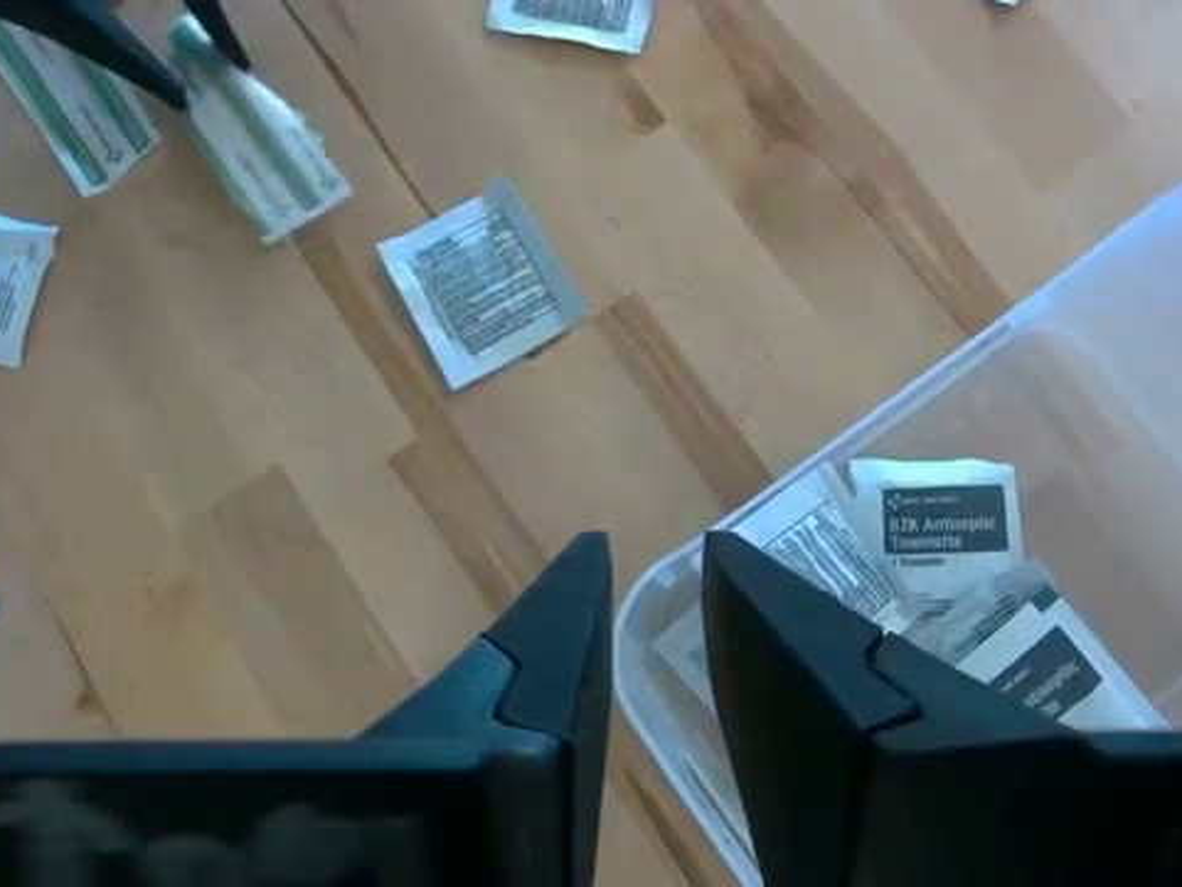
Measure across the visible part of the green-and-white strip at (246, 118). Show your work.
True size ≈ 3.2 cm
Opposite edges: (203, 148), (279, 97)
Apparent size = √((279 - 203)² + (148 - 97)²) = 92 px
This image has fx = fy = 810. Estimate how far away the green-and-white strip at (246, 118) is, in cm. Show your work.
Distance from the camera = focal length × true size / apparent size = 810 × 3.2 / 92 = 28.2 cm
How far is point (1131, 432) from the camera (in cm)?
25.9
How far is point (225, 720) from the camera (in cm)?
25.4
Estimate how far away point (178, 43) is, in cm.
27.9
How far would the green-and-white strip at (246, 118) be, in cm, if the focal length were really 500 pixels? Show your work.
Distance from the camera = focal length × true size / apparent size = 500 × 3.2 / 92 = 17.4 cm
